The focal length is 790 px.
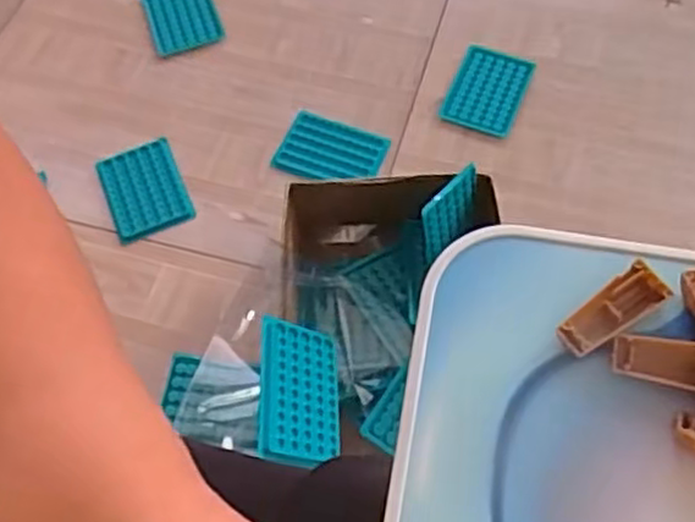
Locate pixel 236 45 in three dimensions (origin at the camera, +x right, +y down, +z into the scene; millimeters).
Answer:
(-153, -302, 1087)

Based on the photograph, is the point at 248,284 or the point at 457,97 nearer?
the point at 248,284

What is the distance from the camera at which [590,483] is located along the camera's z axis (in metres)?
0.306

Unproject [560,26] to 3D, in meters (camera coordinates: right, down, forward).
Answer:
(0.311, -0.344, 1.106)

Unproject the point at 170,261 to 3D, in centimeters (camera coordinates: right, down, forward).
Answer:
(-20.8, -0.3, 95.4)

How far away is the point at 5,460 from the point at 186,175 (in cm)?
80.5

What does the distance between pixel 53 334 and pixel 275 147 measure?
77.8 cm

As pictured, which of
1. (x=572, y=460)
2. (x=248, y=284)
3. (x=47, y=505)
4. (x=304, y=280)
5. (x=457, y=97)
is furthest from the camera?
(x=457, y=97)

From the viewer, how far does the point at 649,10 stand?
111.0 cm

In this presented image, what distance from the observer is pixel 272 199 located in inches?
38.52

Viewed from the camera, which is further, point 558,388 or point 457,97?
point 457,97

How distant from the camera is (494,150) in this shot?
1.007 metres

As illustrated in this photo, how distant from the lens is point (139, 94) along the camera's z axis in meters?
1.067

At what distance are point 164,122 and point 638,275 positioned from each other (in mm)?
829

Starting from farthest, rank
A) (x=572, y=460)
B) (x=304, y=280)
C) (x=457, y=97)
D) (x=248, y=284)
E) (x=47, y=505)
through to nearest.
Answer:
(x=457, y=97) > (x=248, y=284) > (x=304, y=280) > (x=572, y=460) > (x=47, y=505)

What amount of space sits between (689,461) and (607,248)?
9.3 cm

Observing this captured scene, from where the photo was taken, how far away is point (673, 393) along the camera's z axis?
311mm

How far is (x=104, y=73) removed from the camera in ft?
3.527

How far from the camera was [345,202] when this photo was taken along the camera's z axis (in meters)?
0.859

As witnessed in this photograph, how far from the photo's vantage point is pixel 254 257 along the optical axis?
946 millimetres

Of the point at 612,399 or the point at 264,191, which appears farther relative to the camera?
the point at 264,191

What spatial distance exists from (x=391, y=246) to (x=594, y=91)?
0.369m

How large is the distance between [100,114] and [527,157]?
570mm
